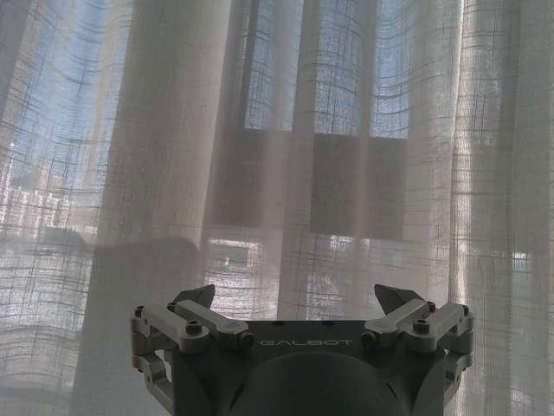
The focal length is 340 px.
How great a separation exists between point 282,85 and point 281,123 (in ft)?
0.14

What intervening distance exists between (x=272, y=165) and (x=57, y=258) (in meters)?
0.23

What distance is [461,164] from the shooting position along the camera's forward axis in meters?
0.35

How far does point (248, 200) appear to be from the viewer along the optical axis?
0.35m

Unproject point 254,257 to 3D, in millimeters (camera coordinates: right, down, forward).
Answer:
(-23, 45, 341)

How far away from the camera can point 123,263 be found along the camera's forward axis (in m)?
0.33

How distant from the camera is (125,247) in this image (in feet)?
1.08

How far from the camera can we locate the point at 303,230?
1.096 ft

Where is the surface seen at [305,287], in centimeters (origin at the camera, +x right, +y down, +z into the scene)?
(2.7, 7.2, 33.1)

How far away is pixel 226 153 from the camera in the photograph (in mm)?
349

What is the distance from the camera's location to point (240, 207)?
1.131ft

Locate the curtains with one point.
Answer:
(286, 173)

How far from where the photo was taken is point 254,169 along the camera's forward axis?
1.150ft

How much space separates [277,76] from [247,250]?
0.19 meters
